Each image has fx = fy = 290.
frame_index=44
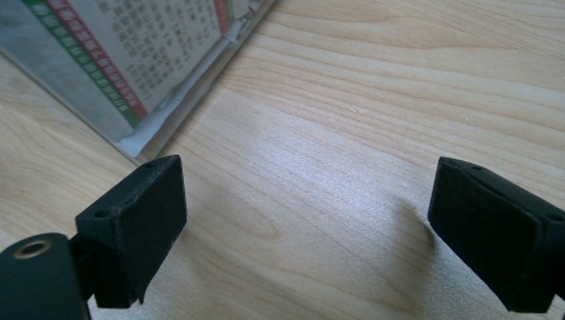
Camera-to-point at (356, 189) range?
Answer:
10.8 cm.
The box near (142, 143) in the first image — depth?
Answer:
10.1 cm.
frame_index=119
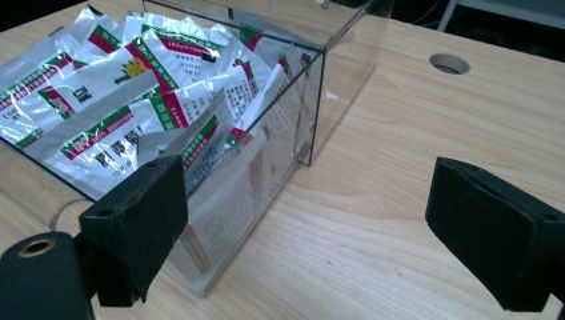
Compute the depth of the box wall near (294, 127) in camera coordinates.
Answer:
19.7 cm.
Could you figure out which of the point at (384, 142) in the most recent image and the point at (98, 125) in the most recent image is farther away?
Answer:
The point at (384, 142) in the most recent image.
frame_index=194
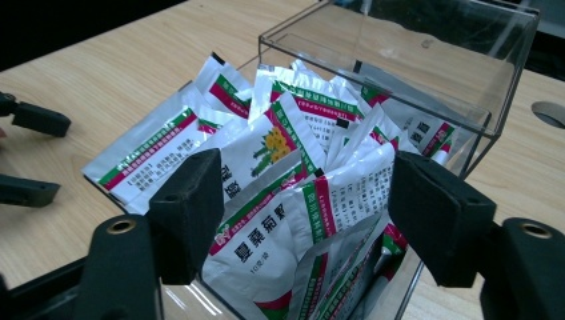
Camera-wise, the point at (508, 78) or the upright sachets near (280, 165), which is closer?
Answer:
The upright sachets near (280, 165).
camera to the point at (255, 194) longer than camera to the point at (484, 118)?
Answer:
No.
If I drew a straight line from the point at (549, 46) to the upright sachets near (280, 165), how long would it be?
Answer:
223.3 cm.
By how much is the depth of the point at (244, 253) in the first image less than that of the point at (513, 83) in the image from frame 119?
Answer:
24.7 cm.
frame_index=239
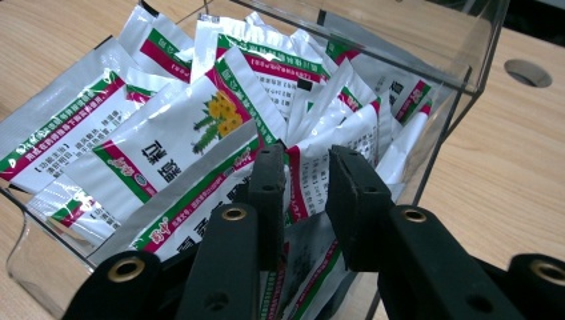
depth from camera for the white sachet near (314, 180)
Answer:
10.2 cm.
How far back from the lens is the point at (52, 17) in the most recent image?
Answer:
31.8 cm.
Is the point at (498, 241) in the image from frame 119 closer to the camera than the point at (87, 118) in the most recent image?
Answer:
Yes.
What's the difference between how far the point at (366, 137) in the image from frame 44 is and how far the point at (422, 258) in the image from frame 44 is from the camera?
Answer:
2.1 cm.
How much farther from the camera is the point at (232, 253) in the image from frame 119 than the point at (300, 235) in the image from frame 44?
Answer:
9.4 cm.
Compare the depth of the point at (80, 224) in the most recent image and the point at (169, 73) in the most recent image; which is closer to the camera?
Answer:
The point at (80, 224) in the most recent image.
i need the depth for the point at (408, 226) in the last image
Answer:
6.6 cm.
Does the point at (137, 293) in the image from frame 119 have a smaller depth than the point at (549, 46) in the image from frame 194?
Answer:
Yes.
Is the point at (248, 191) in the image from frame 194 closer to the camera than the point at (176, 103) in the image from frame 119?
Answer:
Yes.
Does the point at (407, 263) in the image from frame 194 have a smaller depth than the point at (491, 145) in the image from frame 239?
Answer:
Yes.
